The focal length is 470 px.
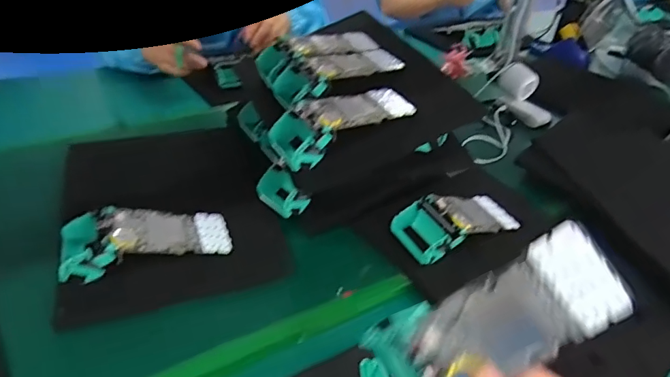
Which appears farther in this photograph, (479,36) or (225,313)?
(479,36)

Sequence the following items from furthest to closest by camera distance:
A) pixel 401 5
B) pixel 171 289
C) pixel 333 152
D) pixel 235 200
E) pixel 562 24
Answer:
pixel 401 5, pixel 562 24, pixel 235 200, pixel 333 152, pixel 171 289

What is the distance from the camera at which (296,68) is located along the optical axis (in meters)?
0.630

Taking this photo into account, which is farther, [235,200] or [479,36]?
[479,36]

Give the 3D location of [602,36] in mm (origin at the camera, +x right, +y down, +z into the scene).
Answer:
(736, -418, 1280)

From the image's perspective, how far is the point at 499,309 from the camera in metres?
0.305

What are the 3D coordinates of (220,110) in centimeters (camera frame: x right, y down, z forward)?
(-20.1, -13.7, 81.7)

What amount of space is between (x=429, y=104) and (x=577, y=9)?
0.864m

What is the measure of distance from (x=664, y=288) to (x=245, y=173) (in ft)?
2.125

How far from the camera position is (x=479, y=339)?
0.312 metres

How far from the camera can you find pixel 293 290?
58.0cm

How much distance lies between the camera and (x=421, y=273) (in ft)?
1.822

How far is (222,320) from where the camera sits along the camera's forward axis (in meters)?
0.551

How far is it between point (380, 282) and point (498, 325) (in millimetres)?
277

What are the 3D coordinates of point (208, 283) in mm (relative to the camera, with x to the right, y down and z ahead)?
(-151, 114, 557)

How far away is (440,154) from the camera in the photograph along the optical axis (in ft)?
2.088

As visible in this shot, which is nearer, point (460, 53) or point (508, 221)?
point (508, 221)

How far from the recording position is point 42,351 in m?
0.439

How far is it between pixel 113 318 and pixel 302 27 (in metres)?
0.790

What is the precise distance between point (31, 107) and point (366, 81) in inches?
24.85

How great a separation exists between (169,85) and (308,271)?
54.3cm

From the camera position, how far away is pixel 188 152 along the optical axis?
797 millimetres

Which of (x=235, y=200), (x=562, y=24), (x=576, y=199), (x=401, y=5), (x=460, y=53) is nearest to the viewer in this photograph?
(x=576, y=199)
